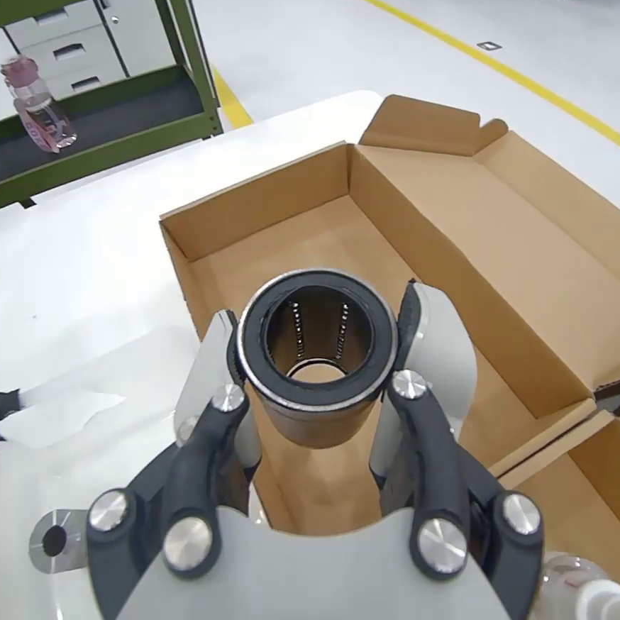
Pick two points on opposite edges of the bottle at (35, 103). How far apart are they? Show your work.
Real size ≈ 8.6 cm
Opposite edges: (18, 113), (50, 95)
Size in the image = √((50 - 18)² + (113 - 95)²) = 37 px
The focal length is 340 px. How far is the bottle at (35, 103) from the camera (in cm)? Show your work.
Depth = focal length × real size / size in the image = 340 × 8.6 / 37 = 79.0 cm
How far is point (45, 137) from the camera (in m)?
0.80
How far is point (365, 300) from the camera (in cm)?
11.4
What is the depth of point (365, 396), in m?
0.10
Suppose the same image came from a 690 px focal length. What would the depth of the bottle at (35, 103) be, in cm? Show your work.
Depth = focal length × real size / size in the image = 690 × 8.6 / 37 = 160.4 cm
